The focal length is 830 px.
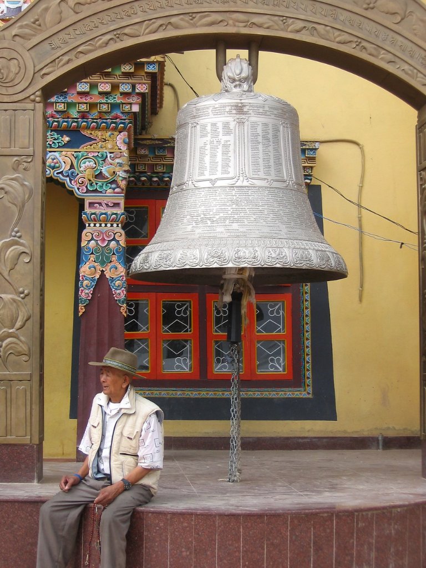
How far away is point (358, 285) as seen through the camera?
26.4 feet

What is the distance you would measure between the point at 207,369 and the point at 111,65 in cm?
334

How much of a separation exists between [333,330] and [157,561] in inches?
156

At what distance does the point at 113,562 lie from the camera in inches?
169

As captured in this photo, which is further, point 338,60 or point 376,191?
point 376,191

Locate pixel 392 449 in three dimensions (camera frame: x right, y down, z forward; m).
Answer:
(1.69, 1.55, 7.81)

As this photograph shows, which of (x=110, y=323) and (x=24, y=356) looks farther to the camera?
(x=110, y=323)

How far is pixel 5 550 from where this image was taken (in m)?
4.62

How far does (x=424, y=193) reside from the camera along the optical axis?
5.46 meters

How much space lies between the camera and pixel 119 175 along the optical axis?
7.00 m

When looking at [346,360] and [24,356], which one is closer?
[24,356]

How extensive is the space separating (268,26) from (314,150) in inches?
104

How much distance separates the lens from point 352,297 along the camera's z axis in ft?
26.4

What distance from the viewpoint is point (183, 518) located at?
446cm

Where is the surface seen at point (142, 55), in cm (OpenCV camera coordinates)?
(-46, -148, 543)

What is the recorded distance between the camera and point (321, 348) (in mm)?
7988

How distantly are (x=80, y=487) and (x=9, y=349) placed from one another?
39.4 inches

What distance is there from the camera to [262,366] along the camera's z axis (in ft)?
26.0

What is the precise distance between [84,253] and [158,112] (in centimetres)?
181

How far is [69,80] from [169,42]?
68 centimetres

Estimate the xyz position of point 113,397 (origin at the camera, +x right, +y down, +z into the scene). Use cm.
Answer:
(-57, 65, 475)
